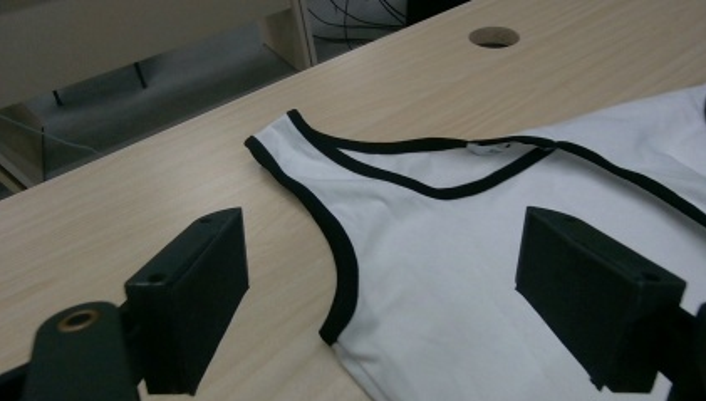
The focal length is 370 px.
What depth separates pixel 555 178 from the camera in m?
0.231

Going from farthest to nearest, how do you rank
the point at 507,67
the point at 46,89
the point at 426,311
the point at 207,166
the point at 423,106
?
the point at 46,89, the point at 507,67, the point at 423,106, the point at 207,166, the point at 426,311

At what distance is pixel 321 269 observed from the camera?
208 millimetres

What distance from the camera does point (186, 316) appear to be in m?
0.069

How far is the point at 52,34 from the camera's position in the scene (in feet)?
3.412

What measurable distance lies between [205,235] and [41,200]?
0.281m

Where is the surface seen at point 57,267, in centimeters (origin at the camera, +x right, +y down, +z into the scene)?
(-18.7, 4.2, 22.9)

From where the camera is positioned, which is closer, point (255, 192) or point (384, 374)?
point (384, 374)

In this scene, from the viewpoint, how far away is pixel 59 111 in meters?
1.743

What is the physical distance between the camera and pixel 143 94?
69.67 inches

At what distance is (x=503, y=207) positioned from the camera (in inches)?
8.62

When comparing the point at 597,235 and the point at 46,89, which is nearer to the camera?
the point at 597,235

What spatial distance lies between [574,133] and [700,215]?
0.083 meters

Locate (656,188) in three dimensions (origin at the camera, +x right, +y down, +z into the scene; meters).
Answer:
(0.174, -0.007, 0.207)

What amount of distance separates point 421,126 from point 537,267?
8.15 inches

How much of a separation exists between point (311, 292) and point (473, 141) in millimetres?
150

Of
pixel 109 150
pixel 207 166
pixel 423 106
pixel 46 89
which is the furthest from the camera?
pixel 109 150

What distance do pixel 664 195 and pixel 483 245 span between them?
0.108m

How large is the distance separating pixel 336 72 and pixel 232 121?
0.112 meters

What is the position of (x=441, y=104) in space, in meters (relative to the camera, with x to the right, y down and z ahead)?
(0.074, -0.079, 0.302)

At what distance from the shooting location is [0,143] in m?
1.261

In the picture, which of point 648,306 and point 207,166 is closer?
point 648,306

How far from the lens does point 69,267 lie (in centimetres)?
22.7
